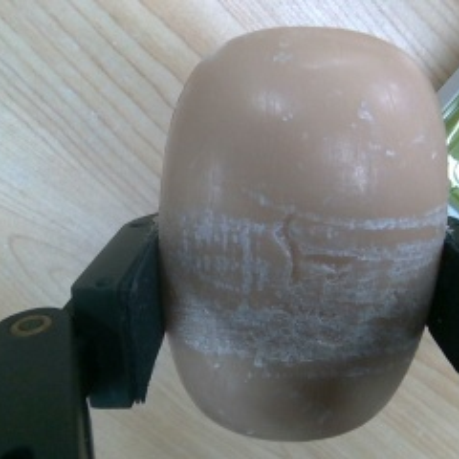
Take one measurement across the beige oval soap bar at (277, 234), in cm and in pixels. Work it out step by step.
True size ~ 5.4 cm
Endpoints: (159, 234), (442, 234)
Size in the image = 442 - 159 = 283 px
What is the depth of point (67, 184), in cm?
17.2
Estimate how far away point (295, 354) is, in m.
0.079
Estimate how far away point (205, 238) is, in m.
0.073
